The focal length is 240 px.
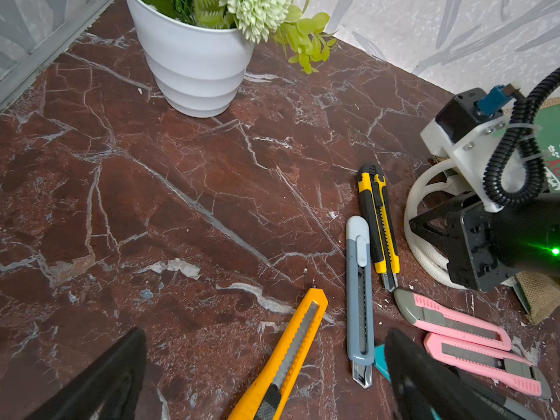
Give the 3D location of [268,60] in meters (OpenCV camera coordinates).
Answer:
(-0.019, -0.226, 0.377)

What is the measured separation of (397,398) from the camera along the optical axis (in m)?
0.088

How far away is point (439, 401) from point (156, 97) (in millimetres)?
345

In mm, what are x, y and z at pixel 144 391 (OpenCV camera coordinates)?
(-107, 134, 179)

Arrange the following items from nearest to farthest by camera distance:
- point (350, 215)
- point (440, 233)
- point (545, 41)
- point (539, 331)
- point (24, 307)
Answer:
point (24, 307)
point (440, 233)
point (350, 215)
point (539, 331)
point (545, 41)

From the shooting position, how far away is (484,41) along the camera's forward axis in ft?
1.522

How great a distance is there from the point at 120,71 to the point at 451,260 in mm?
409

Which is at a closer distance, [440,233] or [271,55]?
[440,233]

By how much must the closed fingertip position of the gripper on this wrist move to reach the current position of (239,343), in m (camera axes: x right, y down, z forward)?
(-0.032, 0.064, 0.118)

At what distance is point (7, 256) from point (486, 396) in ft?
1.539

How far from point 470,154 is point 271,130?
0.215m

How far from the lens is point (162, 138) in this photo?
267 mm

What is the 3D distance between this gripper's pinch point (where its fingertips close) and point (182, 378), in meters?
0.146

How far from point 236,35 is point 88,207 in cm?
20.2

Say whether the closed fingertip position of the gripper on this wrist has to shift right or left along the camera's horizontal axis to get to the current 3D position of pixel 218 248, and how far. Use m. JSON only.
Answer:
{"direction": "left", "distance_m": 0.058}

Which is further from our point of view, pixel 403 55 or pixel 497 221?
pixel 403 55

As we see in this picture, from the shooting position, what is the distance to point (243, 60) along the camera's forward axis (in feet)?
0.771

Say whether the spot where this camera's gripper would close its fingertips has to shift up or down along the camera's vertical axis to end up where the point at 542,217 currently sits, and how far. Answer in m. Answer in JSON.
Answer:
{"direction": "up", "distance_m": 0.045}

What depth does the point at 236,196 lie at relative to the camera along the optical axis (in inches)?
10.53

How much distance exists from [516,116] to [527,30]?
445mm

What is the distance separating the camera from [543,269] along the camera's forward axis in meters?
0.177

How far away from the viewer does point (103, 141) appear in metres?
0.243

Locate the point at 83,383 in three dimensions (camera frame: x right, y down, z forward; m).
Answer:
(-0.056, 0.046, 0.063)

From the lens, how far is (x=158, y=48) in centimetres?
20.3

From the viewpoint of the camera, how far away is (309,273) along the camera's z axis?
10.28 inches

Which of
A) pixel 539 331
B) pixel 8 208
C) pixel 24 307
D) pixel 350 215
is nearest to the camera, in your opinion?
pixel 24 307

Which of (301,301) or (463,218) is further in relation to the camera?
(301,301)
